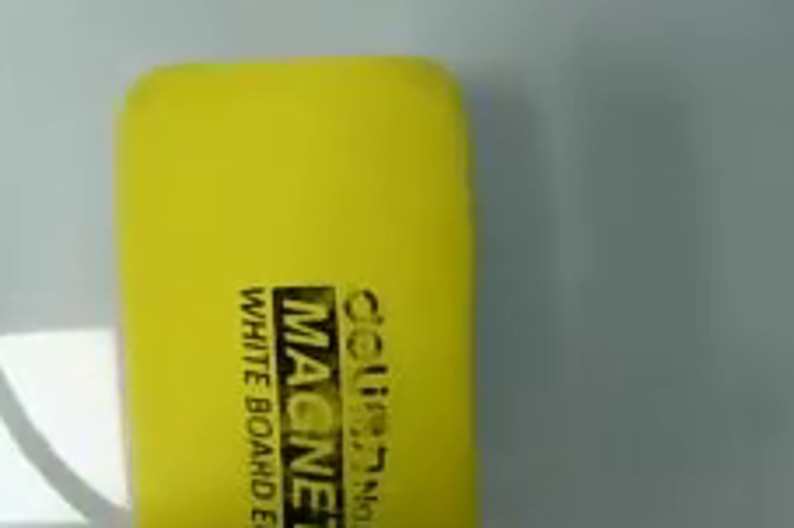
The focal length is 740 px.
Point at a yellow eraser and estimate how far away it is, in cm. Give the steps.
Position in the image: (288, 190)
Edge pixels: (131, 422), (470, 414)
Span in pixels = sqrt((470 - 131)^2 + (422 - 414)^2) = 339 px
Physical span ≈ 4.3 cm
Depth = focal length * physical span / span in pixels = 740 * 4.3 / 339 = 9.4 cm
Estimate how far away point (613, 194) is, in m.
0.139
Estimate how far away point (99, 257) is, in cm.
14.0
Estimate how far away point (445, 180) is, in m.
0.093
